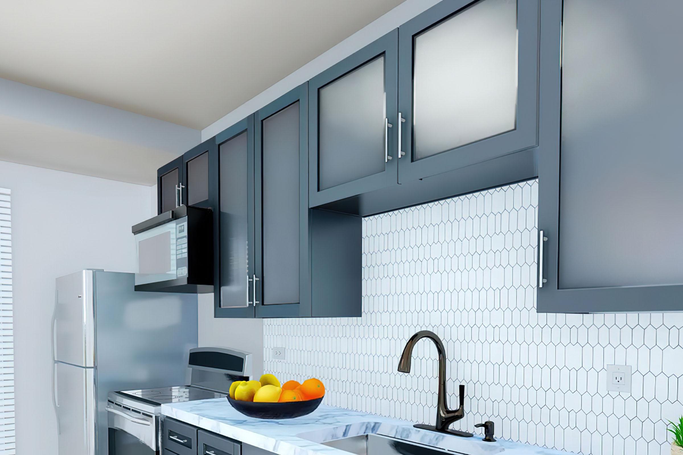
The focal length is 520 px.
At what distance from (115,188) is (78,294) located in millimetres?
1326

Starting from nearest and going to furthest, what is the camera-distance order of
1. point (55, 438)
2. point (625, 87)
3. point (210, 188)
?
point (625, 87) < point (210, 188) < point (55, 438)

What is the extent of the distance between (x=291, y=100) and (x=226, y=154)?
667 mm

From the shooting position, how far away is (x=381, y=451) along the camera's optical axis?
1.99 metres

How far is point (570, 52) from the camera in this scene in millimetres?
1285

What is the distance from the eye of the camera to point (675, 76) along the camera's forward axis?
110cm

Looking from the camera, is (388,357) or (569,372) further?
(388,357)

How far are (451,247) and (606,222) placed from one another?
81cm

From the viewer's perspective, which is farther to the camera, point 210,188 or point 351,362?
point 210,188

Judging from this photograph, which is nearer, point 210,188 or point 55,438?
point 210,188

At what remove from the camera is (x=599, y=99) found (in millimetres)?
1225

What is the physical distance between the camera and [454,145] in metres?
1.55

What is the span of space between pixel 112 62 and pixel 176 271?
1147 mm

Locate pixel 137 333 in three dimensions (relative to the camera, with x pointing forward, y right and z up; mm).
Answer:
(3369, -1316, -681)

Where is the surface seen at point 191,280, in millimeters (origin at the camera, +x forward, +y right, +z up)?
(2758, -794, -280)

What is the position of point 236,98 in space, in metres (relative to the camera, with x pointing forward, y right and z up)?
(3.28, -0.66, 0.81)

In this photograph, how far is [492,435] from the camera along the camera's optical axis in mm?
1688

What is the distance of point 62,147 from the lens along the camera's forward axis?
3434 mm

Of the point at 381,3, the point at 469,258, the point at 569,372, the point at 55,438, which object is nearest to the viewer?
the point at 569,372

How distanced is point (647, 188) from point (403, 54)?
903 millimetres

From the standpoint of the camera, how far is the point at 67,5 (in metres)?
2.23

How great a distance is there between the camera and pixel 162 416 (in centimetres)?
252

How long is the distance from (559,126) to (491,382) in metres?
0.93
